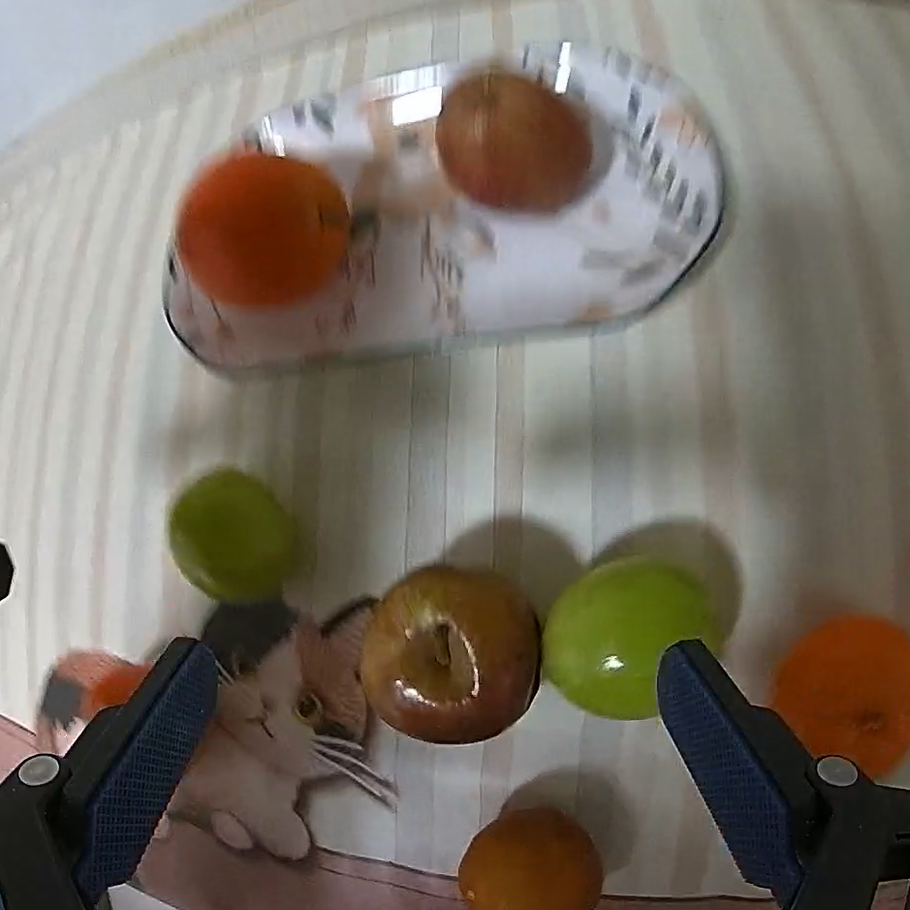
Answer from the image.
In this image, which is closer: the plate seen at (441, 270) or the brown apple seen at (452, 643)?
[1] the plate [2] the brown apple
[2]
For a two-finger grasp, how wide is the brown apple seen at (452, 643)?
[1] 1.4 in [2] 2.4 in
[2]
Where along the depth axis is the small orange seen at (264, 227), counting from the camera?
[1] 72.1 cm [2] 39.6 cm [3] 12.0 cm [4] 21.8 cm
[4]
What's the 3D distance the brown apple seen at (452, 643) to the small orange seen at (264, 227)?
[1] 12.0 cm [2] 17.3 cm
[2]
